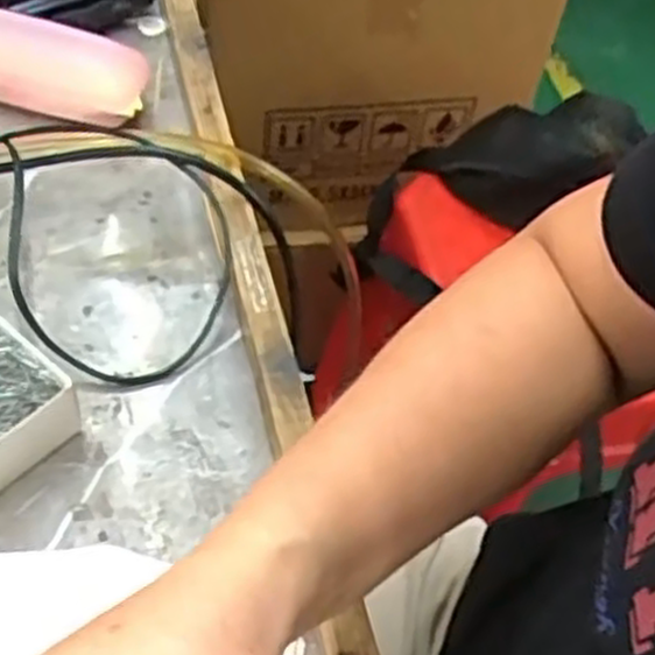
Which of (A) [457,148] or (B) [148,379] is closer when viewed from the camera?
(B) [148,379]

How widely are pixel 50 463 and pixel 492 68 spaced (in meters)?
0.608

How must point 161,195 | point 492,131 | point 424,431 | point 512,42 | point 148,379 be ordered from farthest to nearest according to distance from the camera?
point 512,42, point 492,131, point 161,195, point 148,379, point 424,431

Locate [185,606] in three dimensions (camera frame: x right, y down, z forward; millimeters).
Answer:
(-39, 78, 248)

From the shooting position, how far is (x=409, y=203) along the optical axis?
82.9 centimetres

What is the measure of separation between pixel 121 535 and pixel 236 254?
0.541 ft

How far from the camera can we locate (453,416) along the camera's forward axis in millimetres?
328

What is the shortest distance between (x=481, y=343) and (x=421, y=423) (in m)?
0.046

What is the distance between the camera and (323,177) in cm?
95.0

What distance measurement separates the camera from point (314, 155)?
0.928 m

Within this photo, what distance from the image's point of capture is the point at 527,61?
907 mm

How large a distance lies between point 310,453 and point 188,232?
0.266 m

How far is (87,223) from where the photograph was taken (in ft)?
1.794

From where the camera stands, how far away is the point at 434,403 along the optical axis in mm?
328

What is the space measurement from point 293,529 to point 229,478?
17.0 centimetres

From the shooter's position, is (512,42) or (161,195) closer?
(161,195)

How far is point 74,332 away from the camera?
49.2 cm

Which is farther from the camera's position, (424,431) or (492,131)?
(492,131)

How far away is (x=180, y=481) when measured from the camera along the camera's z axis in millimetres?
441

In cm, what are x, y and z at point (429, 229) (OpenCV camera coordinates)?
(8.1, -7.8, 81.8)

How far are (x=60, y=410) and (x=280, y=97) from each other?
51.6 cm

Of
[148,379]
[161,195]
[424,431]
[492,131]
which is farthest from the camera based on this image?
[492,131]

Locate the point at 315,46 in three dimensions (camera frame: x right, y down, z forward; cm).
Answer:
(-1.5, -22.9, 82.9)
